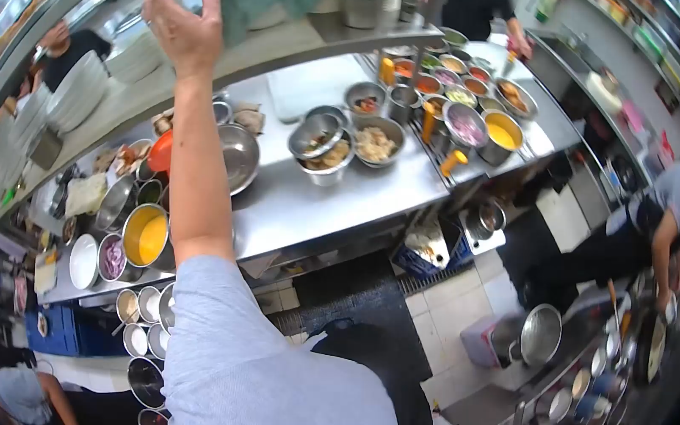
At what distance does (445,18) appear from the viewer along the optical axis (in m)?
1.291

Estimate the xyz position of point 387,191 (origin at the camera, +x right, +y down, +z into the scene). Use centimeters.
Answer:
(15.1, -6.6, 82.0)

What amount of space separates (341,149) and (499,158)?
592mm

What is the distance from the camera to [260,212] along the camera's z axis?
77.6 cm

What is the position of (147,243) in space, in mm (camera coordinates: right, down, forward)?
(-589, 105, 640)

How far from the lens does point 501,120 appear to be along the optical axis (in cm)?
76.0

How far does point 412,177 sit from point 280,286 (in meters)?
1.023

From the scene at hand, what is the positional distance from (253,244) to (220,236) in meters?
0.484

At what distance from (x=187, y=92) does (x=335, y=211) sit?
0.607 m

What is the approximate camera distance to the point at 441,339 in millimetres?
1327

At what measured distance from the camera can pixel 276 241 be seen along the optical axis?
0.777 metres

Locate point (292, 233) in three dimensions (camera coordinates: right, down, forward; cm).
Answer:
(-14.4, 6.4, 78.6)

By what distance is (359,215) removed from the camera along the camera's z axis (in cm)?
81.2

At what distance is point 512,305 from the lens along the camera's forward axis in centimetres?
134.8

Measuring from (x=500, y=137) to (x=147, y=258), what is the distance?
1223 mm

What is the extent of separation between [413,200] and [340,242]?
1.835 feet

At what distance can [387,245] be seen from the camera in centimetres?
146.0

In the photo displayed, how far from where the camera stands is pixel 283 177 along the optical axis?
2.584 ft
